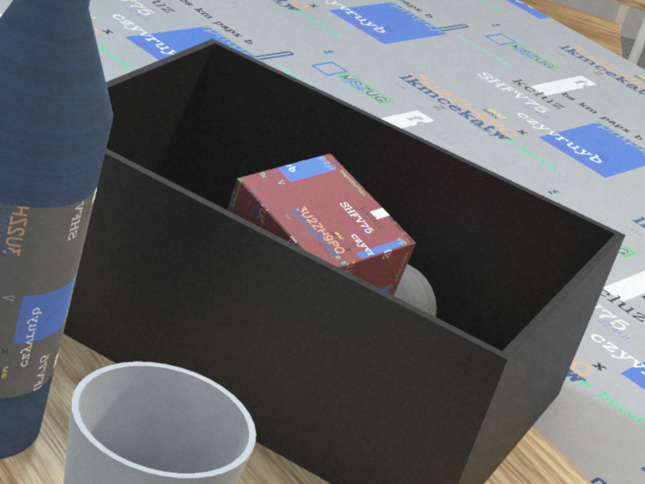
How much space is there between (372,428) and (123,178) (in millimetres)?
191

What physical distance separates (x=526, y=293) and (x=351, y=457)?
199 millimetres

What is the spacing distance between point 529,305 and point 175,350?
0.787 feet

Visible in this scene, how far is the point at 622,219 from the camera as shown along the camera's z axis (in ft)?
4.206

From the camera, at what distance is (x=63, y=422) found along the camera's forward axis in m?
0.853

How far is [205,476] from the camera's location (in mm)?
668

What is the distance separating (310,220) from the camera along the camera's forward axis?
34.56 inches

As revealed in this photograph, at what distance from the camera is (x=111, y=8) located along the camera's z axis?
1372mm

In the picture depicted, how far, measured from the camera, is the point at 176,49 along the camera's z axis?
1333 millimetres

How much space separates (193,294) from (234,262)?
0.035 metres

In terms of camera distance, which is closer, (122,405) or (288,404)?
(122,405)

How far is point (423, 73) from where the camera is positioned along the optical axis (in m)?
1.441

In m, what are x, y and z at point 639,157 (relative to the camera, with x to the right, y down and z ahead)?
(0.280, -0.074, 1.407)

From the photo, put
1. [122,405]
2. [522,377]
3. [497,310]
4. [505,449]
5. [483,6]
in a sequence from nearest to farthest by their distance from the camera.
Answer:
[122,405] < [522,377] < [505,449] < [497,310] < [483,6]

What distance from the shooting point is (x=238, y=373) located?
87.5 centimetres

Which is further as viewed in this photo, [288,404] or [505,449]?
[505,449]

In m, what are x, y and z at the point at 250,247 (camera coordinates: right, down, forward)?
(-0.038, 0.003, 0.845)

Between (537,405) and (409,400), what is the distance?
0.152 metres

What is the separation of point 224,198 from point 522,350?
322 mm

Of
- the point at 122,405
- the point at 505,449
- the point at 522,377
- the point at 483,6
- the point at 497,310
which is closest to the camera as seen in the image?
the point at 122,405

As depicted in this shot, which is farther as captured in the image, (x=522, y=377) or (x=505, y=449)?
(x=505, y=449)

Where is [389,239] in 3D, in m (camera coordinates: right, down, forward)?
(0.037, -0.002, 0.885)

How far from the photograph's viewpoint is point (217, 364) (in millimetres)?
880
